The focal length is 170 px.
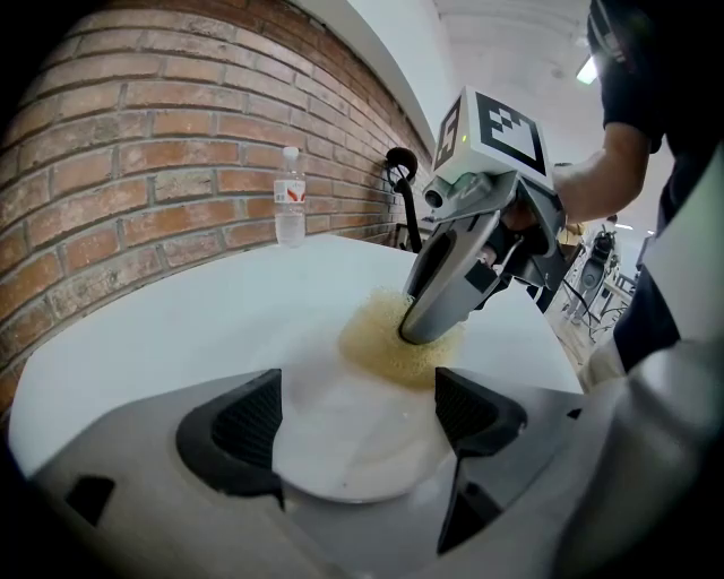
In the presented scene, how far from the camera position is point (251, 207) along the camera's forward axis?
32.7cm

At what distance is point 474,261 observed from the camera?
106 millimetres

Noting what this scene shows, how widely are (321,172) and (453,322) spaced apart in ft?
1.801

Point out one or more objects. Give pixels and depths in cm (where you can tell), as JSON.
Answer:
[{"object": "bottle", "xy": [291, 212], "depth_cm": 34.4}, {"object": "sponge", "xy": [390, 340], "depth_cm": 13.6}, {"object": "plate", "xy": [352, 435], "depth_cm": 8.4}, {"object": "brick wall", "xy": [148, 148]}]

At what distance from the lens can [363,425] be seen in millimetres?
91

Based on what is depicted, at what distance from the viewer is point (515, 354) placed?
14.6 centimetres

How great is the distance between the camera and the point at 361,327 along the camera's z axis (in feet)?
0.454

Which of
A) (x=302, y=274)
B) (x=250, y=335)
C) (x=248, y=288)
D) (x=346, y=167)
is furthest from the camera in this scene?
(x=346, y=167)

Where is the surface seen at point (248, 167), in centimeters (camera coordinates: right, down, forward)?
(-24.1, -25.6, 28.2)

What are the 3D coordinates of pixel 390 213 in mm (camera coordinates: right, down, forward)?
(187, -469, 1019)

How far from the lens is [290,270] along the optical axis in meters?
0.280

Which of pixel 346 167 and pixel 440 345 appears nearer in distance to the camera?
pixel 440 345

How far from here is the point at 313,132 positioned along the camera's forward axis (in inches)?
14.88

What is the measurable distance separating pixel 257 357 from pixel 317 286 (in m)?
0.134

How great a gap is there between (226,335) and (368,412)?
145 mm

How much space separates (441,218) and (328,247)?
1.051ft

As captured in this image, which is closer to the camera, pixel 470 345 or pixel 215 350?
pixel 215 350

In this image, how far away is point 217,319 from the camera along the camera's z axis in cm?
15.5
